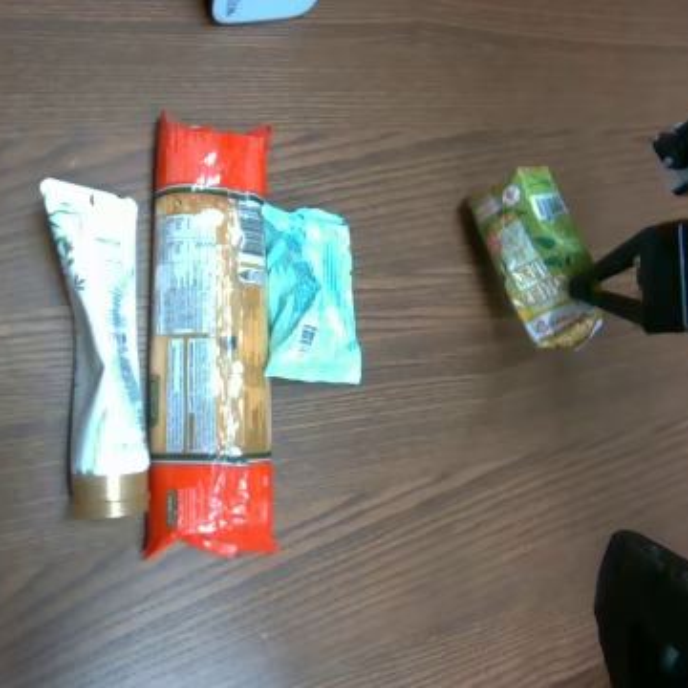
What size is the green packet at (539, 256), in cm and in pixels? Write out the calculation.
Physical span ≈ 14.0 cm
Endpoints: (504, 182), (582, 344)
Span in the image = √((582 − 504)² + (344 − 182)²) = 180 px
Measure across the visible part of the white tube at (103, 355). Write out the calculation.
Physical span ≈ 21.0 cm
Endpoints: (87, 187), (120, 514)
Span in the image = √((120 − 87)² + (514 − 187)²) = 329 px
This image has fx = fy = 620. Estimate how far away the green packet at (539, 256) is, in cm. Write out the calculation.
Depth = focal length × physical span / span in the image = 620 × 14.0 / 180 = 48.2 cm
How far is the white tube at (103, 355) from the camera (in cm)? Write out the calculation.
Depth = focal length × physical span / span in the image = 620 × 21.0 / 329 = 39.6 cm
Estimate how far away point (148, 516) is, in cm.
40.5
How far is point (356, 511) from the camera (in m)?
0.466
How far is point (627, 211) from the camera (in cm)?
58.6
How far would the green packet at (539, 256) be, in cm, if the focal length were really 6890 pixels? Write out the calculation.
Depth = focal length × physical span / span in the image = 6890 × 14.0 / 180 = 535.9 cm
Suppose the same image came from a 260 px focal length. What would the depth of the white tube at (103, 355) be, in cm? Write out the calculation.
Depth = focal length × physical span / span in the image = 260 × 21.0 / 329 = 16.6 cm
